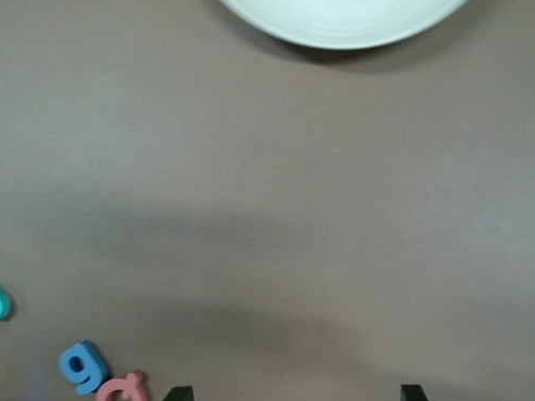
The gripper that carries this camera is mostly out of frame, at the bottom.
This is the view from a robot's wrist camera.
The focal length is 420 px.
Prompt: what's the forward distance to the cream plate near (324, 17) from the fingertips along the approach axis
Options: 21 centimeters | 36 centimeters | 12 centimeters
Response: 12 centimeters

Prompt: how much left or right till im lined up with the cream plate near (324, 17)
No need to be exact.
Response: Right: 1 centimeter

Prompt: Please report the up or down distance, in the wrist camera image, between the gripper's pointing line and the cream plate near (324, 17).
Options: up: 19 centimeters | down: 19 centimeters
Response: up: 19 centimeters

